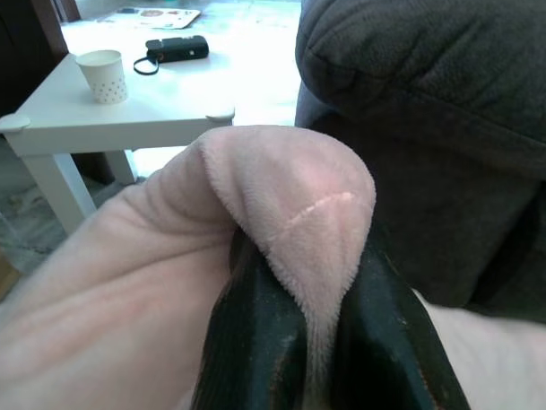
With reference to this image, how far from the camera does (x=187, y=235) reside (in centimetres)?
11.1

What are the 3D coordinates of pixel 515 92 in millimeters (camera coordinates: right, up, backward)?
(156, 72, -227)

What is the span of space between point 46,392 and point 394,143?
10.25 inches

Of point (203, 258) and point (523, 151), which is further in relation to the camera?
point (523, 151)

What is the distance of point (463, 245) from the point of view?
36.4 cm

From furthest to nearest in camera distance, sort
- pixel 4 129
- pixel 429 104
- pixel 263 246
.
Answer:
pixel 4 129
pixel 429 104
pixel 263 246

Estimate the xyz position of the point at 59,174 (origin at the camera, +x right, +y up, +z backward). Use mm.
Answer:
(-359, 51, -614)

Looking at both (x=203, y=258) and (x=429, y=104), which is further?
(x=429, y=104)

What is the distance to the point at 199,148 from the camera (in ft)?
0.30

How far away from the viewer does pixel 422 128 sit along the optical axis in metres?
0.25

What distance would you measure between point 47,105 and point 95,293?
614 mm

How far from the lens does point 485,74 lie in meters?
0.22

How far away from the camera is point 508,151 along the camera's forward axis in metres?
0.25

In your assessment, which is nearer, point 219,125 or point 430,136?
point 430,136

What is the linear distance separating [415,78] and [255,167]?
7.93 inches

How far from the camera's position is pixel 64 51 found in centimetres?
78.0

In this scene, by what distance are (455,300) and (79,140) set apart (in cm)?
58.0

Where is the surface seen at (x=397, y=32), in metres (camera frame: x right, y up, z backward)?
(0.079, 0.109, -0.225)

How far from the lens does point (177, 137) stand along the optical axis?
0.57 meters

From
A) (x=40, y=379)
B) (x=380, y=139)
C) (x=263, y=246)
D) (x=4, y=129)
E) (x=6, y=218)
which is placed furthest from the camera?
(x=6, y=218)

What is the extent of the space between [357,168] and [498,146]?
22.9 centimetres

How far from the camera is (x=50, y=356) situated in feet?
0.33

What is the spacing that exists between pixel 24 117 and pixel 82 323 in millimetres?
592
